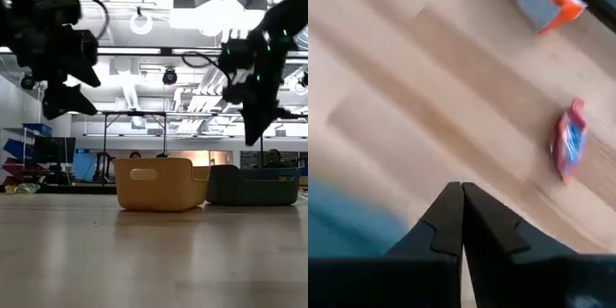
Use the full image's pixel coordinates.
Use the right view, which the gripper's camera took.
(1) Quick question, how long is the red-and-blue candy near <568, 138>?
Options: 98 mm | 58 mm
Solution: 58 mm
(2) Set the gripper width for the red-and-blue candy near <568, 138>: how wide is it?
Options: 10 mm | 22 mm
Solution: 22 mm
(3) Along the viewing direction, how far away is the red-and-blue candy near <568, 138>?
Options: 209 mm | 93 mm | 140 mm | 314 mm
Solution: 209 mm
